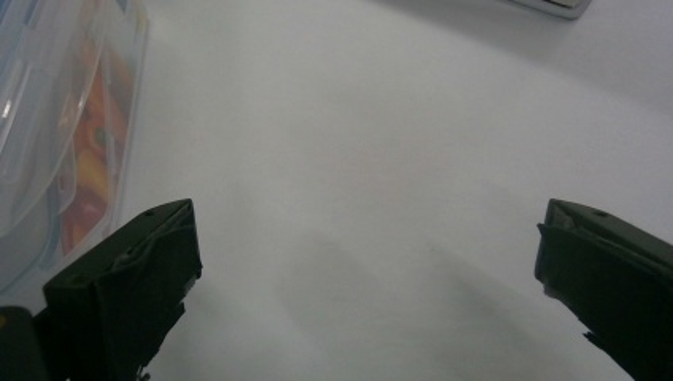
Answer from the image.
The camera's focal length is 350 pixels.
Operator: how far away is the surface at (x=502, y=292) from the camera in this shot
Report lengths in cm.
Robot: 11.8 cm.
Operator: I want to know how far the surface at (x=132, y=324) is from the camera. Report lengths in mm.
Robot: 62 mm.
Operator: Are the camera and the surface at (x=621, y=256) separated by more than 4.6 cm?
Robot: Yes.
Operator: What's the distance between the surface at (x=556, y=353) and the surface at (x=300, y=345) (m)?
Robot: 0.082 m.
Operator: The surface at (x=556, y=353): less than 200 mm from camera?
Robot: Yes.
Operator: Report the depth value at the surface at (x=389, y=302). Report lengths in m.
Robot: 0.118 m.
